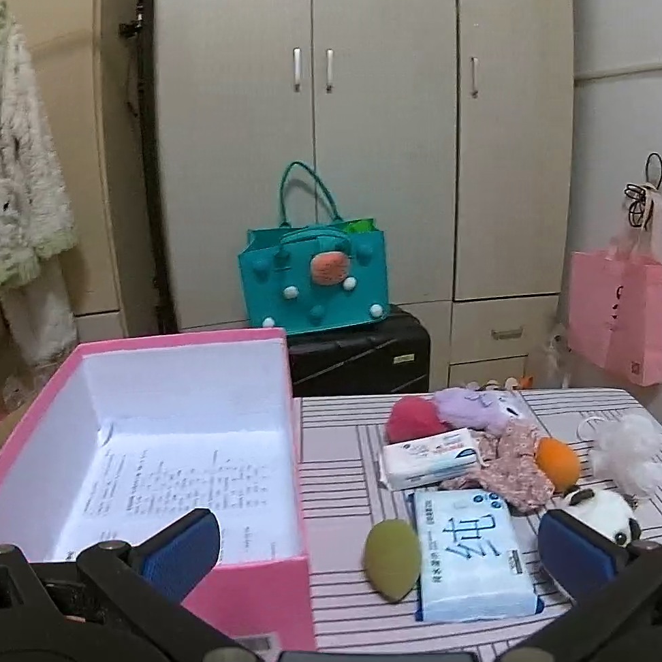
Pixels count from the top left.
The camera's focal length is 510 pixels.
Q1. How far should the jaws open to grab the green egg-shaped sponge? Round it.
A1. It measures about 4 centimeters.

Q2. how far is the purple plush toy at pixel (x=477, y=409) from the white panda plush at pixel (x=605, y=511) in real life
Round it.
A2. About 19 centimeters apart.

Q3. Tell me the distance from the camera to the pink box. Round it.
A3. 47 centimeters.

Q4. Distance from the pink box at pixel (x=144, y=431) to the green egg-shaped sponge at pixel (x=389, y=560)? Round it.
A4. Looks like 29 centimeters.

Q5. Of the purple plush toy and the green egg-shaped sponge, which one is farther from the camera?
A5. The more distant is the purple plush toy.

